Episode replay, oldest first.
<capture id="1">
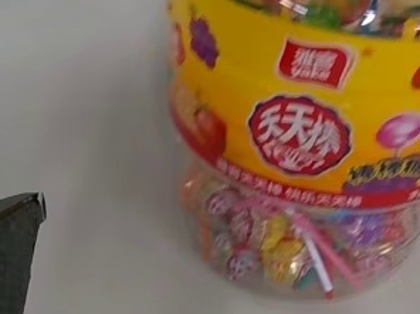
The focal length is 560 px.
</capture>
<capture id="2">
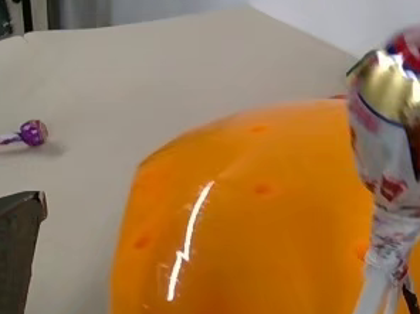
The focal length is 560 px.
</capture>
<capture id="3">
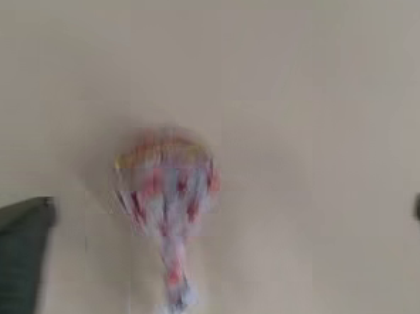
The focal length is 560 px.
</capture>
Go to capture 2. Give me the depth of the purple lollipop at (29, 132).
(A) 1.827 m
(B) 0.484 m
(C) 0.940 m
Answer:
(B)
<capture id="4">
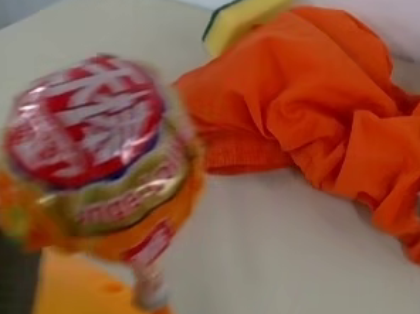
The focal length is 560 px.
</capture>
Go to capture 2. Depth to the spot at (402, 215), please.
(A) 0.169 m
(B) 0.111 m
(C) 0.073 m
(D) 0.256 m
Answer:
(C)
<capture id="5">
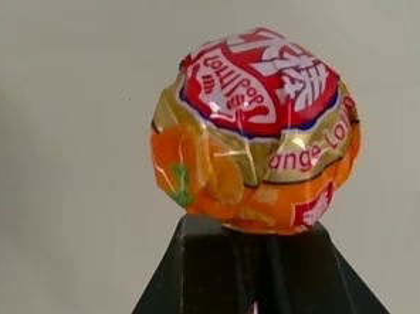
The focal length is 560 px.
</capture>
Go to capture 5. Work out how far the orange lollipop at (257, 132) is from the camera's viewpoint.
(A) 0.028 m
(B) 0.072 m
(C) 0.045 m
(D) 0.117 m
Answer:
(B)
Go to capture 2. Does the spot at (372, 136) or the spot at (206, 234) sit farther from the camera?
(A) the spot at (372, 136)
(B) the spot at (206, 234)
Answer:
(B)
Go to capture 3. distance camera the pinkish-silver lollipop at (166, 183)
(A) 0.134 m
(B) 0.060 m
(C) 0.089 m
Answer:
(A)
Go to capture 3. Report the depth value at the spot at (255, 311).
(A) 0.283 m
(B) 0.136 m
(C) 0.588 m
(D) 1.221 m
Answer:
(B)
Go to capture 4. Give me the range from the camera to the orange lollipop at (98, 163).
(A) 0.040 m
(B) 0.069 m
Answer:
(B)
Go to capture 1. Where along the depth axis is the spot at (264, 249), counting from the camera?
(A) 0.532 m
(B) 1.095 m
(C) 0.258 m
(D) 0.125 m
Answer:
(C)
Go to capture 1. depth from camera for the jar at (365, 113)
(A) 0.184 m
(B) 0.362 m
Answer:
(A)
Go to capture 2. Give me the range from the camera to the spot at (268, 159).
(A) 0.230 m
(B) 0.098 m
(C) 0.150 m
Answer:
(C)
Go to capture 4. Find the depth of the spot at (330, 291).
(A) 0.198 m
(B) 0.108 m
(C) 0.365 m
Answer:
(C)
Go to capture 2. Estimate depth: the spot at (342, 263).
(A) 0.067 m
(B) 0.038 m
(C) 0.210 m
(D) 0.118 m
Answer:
(D)
